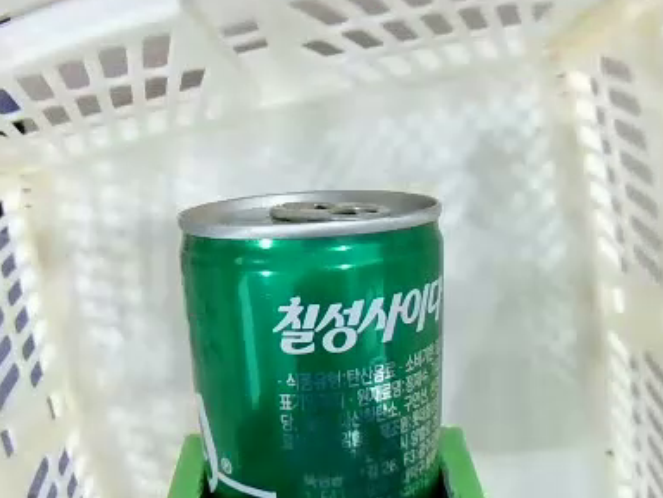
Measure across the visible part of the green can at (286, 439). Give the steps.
True span: about 4.6 cm
Edges: (204, 442), (439, 434)
Span in pixels = sqrt((439 - 204)^2 + (442 - 434)^2) = 235 px
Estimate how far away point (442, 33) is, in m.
0.190
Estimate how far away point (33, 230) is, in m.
0.253
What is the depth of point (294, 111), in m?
0.247
